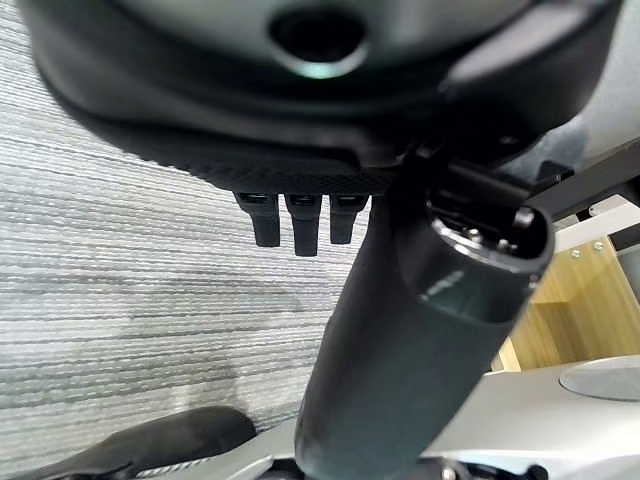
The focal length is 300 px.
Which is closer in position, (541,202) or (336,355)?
(336,355)

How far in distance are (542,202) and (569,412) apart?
0.677 ft

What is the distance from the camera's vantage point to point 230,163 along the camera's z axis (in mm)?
64

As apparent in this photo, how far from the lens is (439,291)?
0.06 m

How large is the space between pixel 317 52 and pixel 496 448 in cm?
13.6

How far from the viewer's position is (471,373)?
2.46 inches

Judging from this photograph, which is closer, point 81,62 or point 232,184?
point 81,62

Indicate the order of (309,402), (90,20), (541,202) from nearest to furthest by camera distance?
(90,20) < (309,402) < (541,202)

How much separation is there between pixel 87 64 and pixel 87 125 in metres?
0.01

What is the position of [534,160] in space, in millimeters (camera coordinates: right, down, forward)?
(41, -19, 62)

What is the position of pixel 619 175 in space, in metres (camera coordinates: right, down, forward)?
(0.218, -0.060, 0.228)

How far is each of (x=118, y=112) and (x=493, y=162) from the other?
7.2cm

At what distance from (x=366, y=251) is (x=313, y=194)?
0.03m

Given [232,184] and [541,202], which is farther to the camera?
[541,202]

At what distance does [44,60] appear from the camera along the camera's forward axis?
0.05 meters

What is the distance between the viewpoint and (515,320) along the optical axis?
58 millimetres

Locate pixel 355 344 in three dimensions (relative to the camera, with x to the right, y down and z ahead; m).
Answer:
(0.005, 0.020, 0.068)

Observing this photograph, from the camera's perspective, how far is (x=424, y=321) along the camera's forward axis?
5.7cm

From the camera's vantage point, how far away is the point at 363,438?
76 millimetres

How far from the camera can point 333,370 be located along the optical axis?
75 mm

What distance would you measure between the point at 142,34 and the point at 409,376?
74 mm

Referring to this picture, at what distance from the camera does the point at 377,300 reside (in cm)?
6.3

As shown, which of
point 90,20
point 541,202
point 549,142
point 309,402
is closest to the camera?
point 90,20
